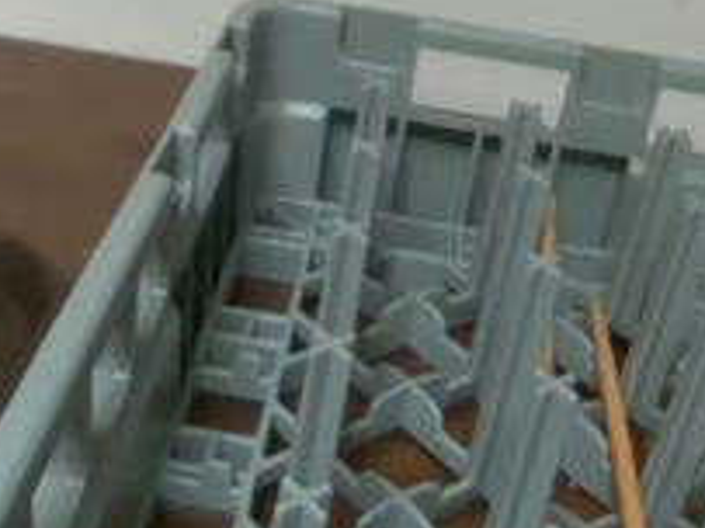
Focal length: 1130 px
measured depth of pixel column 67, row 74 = 0.585 m.
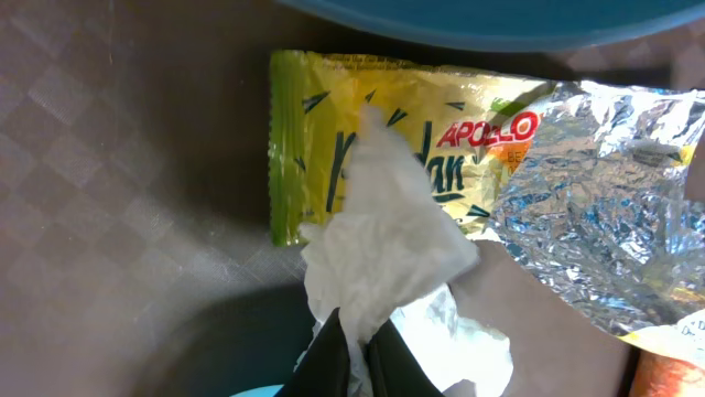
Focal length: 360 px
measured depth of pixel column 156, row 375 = 0.122 m.
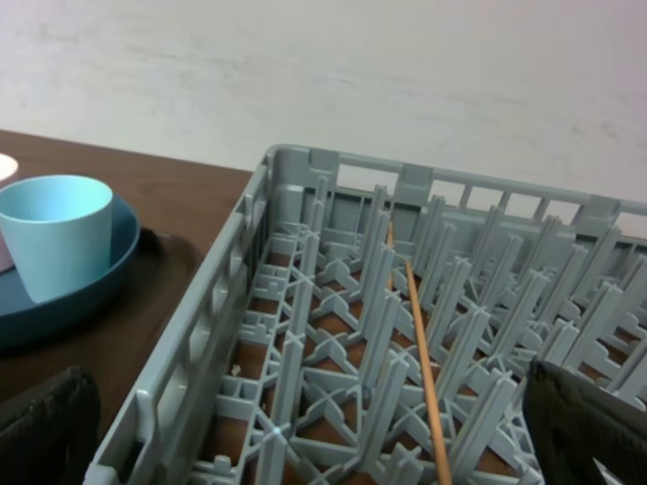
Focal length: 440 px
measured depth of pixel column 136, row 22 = 0.530 m.
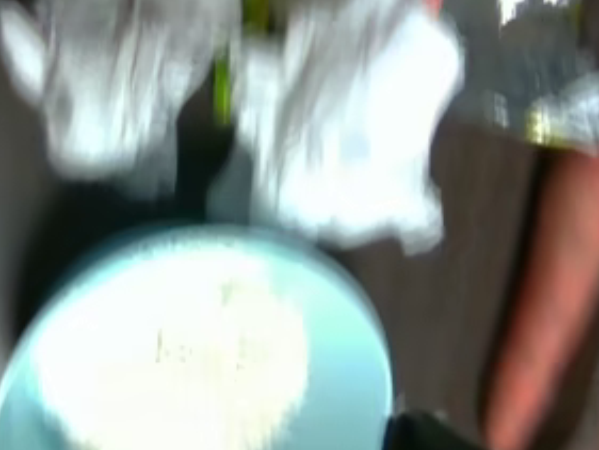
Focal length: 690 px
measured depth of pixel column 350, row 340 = 0.218 m.
